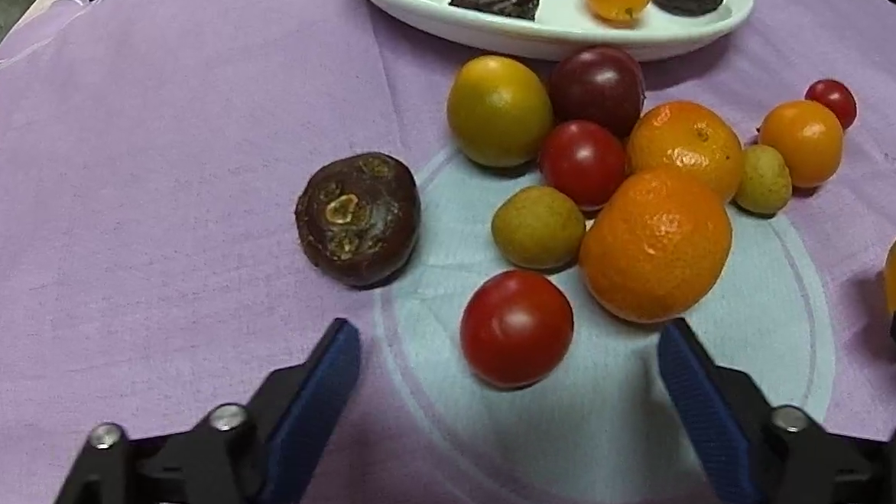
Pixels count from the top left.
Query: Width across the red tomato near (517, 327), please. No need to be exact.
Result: 3 cm.
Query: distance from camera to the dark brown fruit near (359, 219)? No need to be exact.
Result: 13 cm.
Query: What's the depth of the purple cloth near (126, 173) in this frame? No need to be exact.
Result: 16 cm.
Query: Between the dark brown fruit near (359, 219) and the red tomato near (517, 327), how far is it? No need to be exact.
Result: 6 cm.
